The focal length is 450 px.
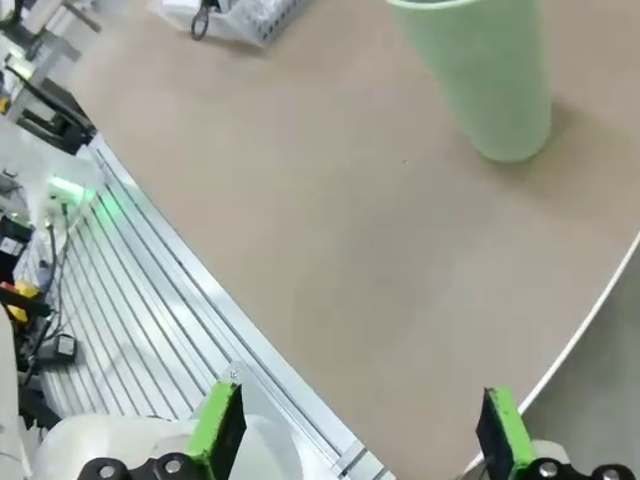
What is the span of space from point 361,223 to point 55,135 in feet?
8.119

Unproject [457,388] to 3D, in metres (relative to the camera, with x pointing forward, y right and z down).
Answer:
(0.269, 0.088, 0.096)

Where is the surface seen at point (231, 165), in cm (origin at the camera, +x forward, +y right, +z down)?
(46.4, -9.4, -7.9)

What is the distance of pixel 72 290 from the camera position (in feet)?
2.674

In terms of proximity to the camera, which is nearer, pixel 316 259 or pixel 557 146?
pixel 557 146

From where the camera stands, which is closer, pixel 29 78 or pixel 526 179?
pixel 526 179

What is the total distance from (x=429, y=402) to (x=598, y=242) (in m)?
0.154

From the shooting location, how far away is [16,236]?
79.51 inches

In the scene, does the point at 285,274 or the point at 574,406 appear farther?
the point at 574,406

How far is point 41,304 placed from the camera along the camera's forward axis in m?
0.831

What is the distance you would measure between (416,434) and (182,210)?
0.340m

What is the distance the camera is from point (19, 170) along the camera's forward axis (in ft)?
2.605

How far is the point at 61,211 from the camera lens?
874 millimetres

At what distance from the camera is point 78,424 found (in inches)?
10.66

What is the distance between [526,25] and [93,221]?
0.898 metres

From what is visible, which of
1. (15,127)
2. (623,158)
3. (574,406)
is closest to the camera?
(623,158)

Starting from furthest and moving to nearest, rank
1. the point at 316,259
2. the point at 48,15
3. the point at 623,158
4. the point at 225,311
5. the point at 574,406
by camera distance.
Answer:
the point at 48,15 > the point at 574,406 > the point at 225,311 > the point at 316,259 > the point at 623,158

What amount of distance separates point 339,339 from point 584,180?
0.213 m

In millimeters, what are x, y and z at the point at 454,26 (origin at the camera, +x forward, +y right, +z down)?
(187, 62, -101)

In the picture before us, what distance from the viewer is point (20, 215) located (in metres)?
2.211

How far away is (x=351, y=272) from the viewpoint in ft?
1.124

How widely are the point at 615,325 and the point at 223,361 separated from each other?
0.900 m

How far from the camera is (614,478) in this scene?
0.248ft
